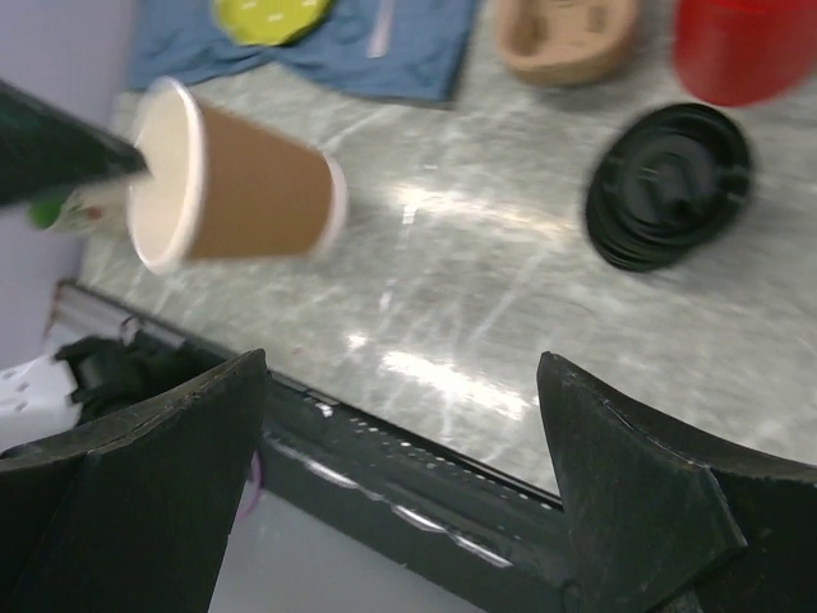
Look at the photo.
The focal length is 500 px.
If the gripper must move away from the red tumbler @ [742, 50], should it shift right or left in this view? left
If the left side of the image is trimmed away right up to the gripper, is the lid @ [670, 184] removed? no
